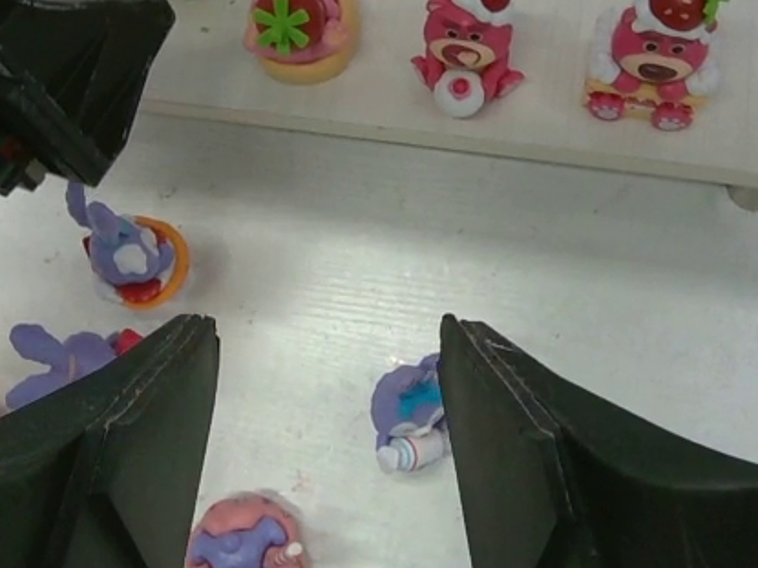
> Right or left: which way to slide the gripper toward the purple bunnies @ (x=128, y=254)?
left
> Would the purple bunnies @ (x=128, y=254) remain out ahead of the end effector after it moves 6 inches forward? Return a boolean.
false
